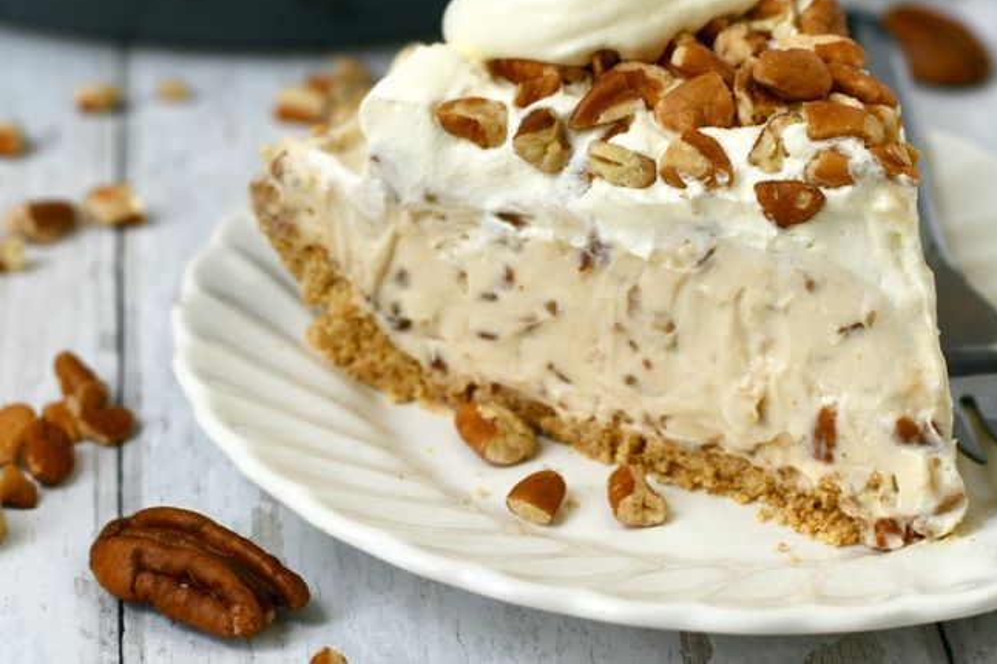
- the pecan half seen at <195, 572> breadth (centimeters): 1.6
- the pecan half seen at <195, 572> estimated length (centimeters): 3.3
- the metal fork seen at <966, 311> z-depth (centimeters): 53.2
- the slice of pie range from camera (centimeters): 50.1
